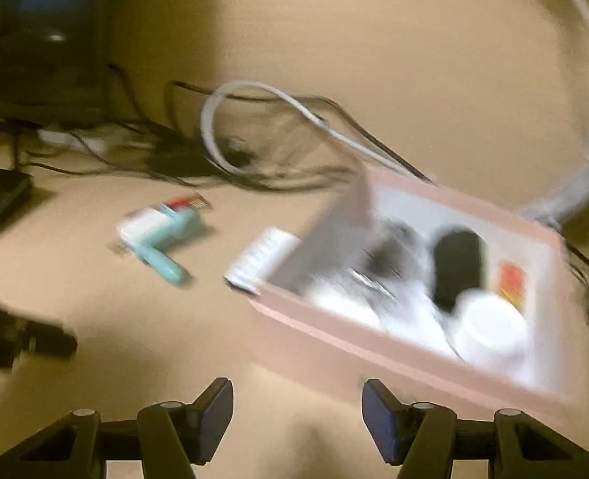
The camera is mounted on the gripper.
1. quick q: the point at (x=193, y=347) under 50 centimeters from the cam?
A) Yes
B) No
A
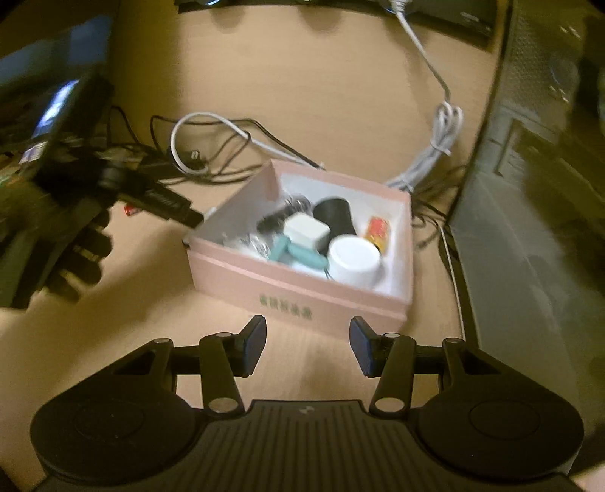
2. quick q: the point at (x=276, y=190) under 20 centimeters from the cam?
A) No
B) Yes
A
